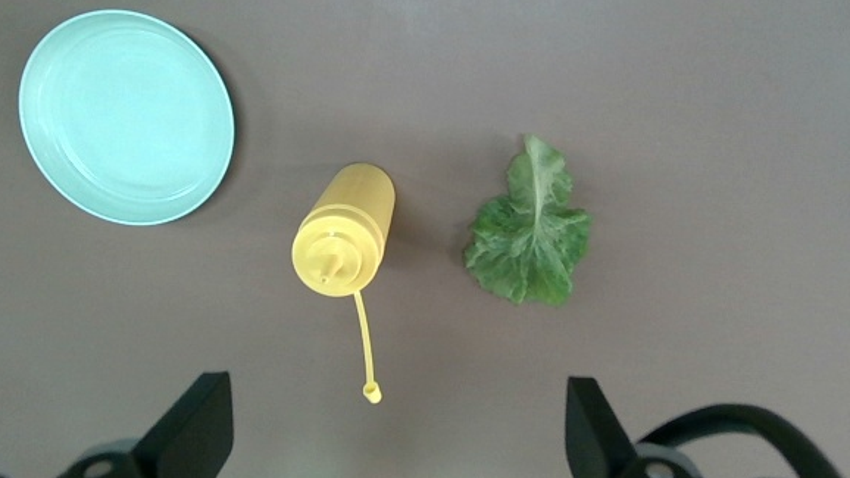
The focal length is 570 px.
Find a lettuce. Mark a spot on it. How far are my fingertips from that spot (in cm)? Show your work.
Where the fingertips would meet: pixel (404, 389), depth ~ 16.4 cm
Lettuce: pixel (530, 231), depth ~ 54.5 cm
Forward = object depth - fingertip depth = 54.5 - 16.4 = 38.1 cm
Right of the fingertips ~ 9.5 cm
Down from the fingertips ~ -1.2 cm
Distance = sqrt(forward**2 + right**2 + down**2) = sqrt(38.1**2 + 9.5**2 + (-1.2)**2) = 39.3 cm
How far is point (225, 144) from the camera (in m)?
0.537
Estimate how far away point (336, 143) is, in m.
0.547
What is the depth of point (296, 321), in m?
0.593
